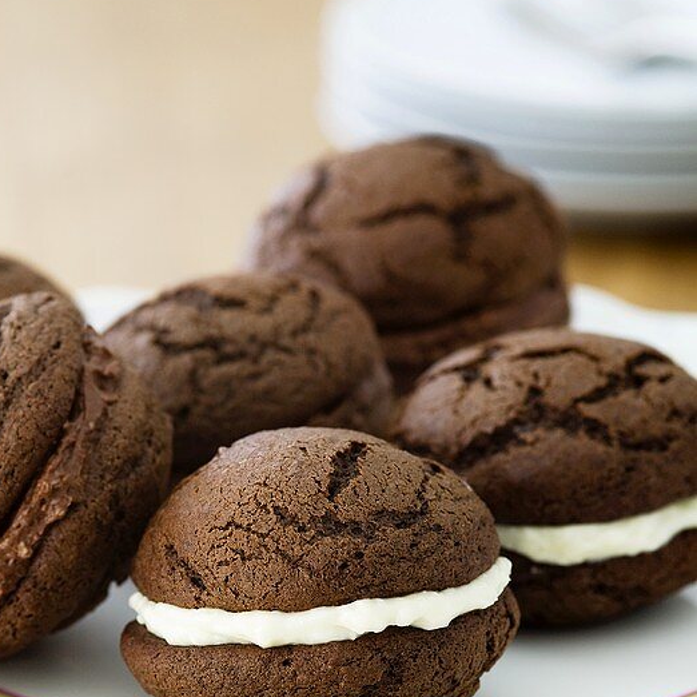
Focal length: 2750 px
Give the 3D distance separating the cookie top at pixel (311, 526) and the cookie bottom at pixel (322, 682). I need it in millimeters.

28 mm

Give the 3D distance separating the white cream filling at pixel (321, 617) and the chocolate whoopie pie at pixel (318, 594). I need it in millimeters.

4 mm

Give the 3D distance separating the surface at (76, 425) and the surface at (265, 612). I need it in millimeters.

54 mm

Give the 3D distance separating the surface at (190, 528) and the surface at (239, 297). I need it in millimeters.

85 mm

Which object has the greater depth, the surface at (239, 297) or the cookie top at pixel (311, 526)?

The surface at (239, 297)

